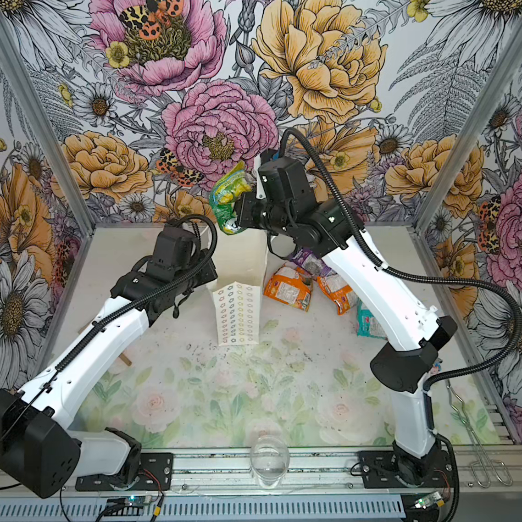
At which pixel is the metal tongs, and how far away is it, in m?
(480, 470), 0.764 m
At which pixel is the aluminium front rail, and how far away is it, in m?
(476, 468), 0.772 m
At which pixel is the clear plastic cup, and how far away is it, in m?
(270, 456), 0.786 m
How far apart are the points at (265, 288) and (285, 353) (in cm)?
20.0
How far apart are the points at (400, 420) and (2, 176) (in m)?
1.003
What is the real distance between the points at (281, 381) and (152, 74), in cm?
84.7
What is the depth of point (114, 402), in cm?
85.1
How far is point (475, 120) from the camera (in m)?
0.952
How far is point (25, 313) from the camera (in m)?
0.921
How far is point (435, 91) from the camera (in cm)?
92.3
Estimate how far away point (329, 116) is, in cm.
97.4
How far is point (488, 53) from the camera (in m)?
0.852
